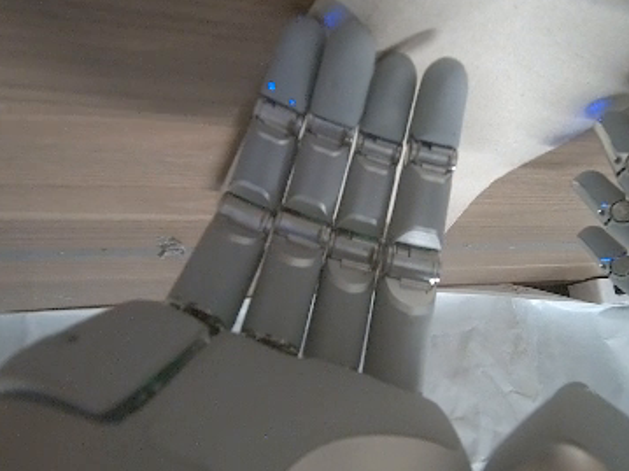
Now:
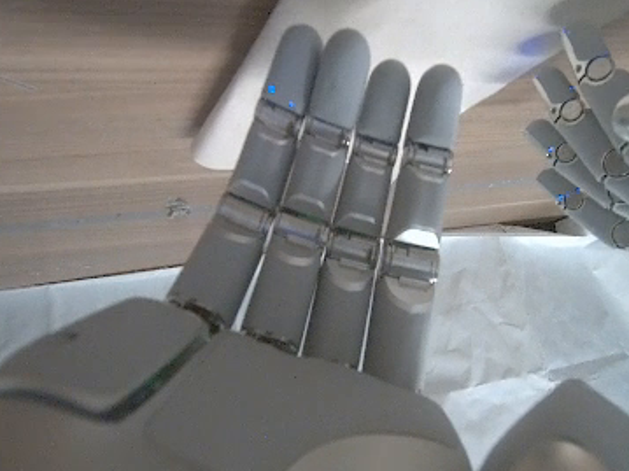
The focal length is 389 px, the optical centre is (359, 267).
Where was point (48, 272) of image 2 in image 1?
[25, 300]
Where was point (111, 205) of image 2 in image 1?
[95, 240]
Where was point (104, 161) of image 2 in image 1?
[87, 194]
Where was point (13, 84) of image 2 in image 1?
out of view
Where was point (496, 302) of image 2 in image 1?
[506, 367]
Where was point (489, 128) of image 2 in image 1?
[524, 190]
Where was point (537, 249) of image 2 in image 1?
[549, 312]
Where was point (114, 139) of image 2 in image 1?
[100, 170]
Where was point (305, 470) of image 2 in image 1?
moved
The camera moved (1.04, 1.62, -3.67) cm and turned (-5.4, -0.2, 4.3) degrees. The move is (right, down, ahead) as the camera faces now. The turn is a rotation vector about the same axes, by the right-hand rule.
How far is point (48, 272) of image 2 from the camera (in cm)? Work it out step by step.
In image 1: (25, 300)
Lens distortion: small
Corrected for the turn = (25, 300) rotated by (5.4, 0.2, -4.3) degrees = (32, 288)
Shift in x = 32 − 48 = -16 px
Pixels from centre = 32 − 359 = -327 px
Depth = (focal length × move right − pixels from centre × move ahead) ÷ shift = (389 × 1.04 − (-327) × (-3.67)) ÷ (-16) = (404.56 − 1200.09) ÷ (-16) = -795.53 ÷ (-16) = 49.7 cm
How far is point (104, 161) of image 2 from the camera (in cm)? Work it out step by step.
In image 1: (87, 194)
Lens distortion: small, but non-square pixels can throw off triangulation
Estimated depth ≈ 25.0 cm
